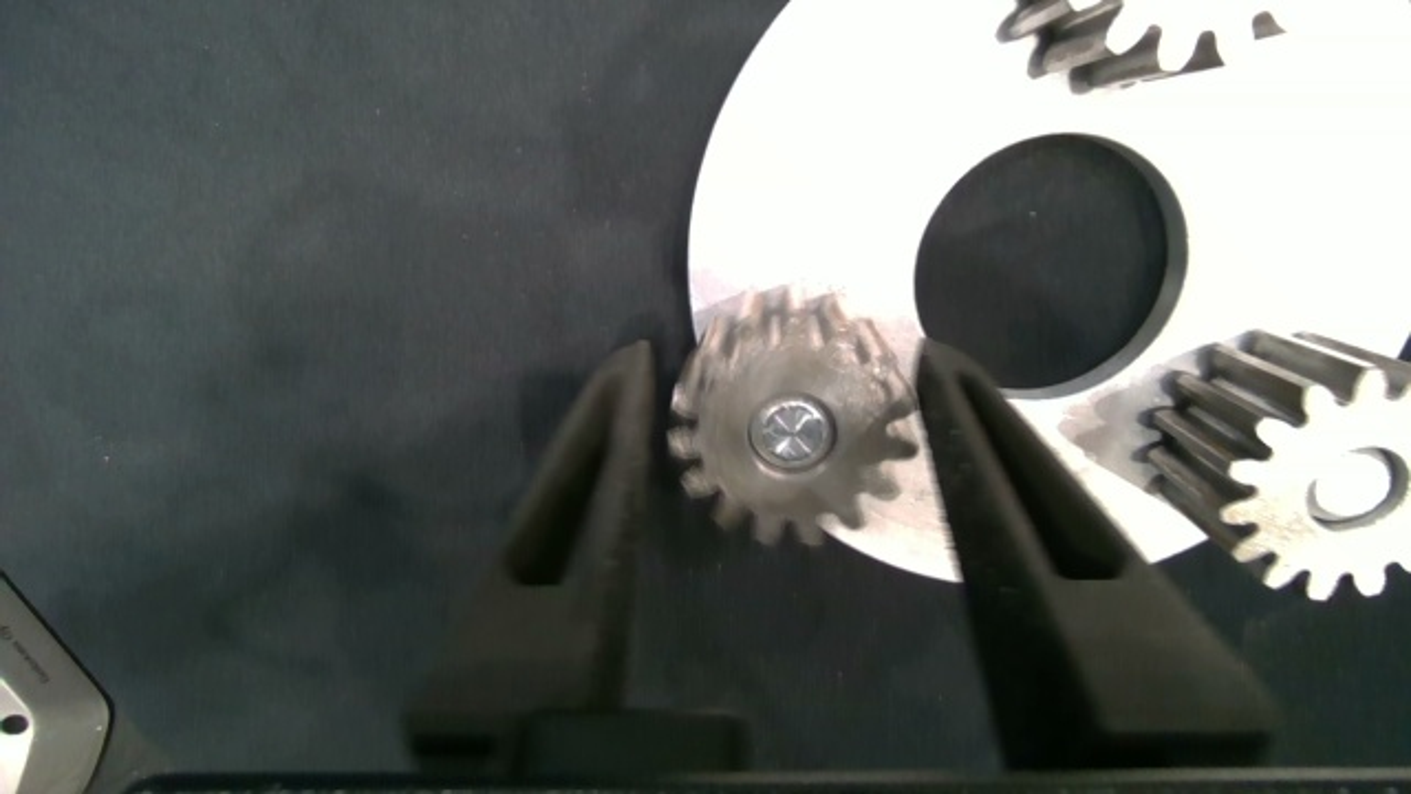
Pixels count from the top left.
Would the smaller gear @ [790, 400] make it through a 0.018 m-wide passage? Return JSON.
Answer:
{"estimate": false}
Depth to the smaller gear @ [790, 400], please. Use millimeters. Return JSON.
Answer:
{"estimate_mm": 115}
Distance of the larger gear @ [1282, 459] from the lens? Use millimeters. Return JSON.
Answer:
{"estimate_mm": 111}
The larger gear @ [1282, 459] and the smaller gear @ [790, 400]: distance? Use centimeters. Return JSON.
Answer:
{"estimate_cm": 7.7}
